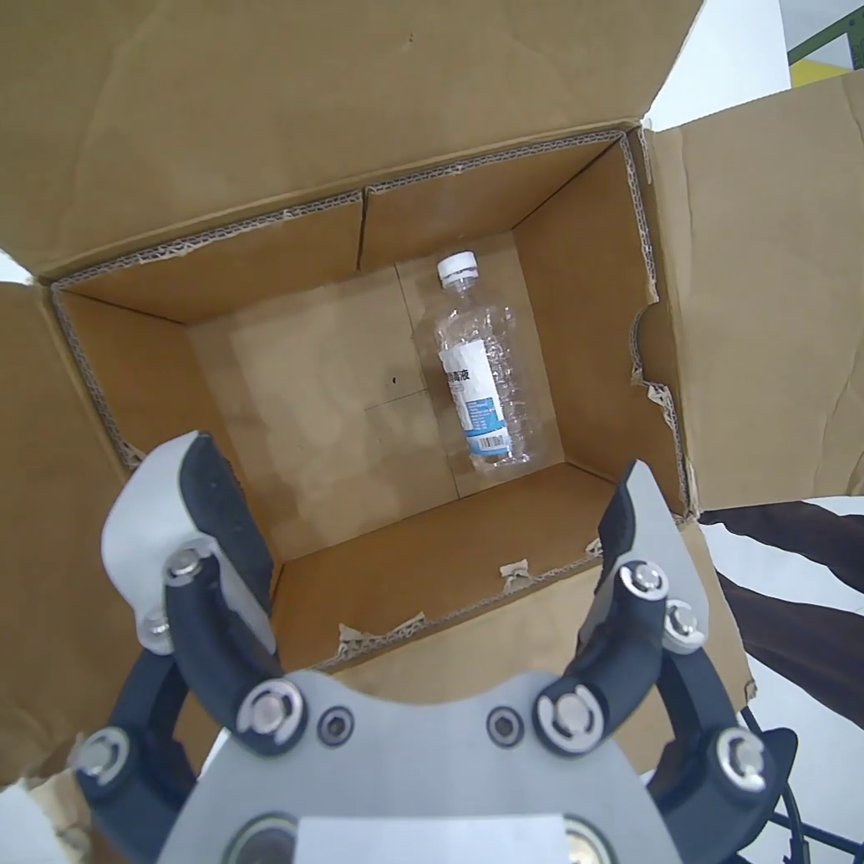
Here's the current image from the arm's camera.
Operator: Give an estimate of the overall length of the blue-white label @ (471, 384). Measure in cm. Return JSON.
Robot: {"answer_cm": 9.0}
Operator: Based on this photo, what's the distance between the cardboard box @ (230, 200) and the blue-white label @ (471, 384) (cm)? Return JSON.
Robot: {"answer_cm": 19.6}
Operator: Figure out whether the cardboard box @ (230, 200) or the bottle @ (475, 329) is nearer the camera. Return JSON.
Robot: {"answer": "cardboard box"}
